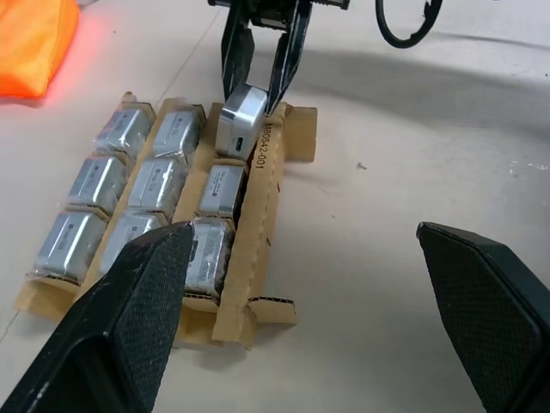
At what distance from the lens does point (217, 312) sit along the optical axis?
6.97 inches

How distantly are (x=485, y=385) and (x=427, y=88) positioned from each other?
0.288 metres

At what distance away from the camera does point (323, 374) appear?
0.612ft

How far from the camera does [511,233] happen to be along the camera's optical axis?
22.3 centimetres

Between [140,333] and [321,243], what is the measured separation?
177mm

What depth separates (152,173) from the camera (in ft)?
0.712

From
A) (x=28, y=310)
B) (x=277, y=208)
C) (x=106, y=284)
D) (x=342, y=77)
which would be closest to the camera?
(x=106, y=284)

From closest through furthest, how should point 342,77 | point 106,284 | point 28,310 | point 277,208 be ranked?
point 106,284, point 28,310, point 277,208, point 342,77

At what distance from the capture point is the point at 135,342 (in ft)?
0.208

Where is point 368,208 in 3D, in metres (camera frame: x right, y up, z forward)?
(0.066, 0.000, 0.243)

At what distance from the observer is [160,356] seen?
75mm

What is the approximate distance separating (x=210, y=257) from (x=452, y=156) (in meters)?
0.200

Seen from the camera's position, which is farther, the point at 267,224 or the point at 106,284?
the point at 267,224

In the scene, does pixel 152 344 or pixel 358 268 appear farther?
pixel 358 268

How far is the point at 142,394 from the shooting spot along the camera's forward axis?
0.216 feet

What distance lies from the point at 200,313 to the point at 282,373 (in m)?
0.058

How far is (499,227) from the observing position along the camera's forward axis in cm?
22.6

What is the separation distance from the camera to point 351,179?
0.844 feet

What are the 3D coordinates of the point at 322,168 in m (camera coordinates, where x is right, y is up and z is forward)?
(0.036, 0.032, 0.266)

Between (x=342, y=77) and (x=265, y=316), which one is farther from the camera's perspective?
(x=342, y=77)

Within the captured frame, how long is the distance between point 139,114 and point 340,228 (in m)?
0.170

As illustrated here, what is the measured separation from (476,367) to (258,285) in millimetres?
140

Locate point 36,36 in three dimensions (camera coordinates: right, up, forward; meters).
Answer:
(-0.247, 0.178, 0.344)
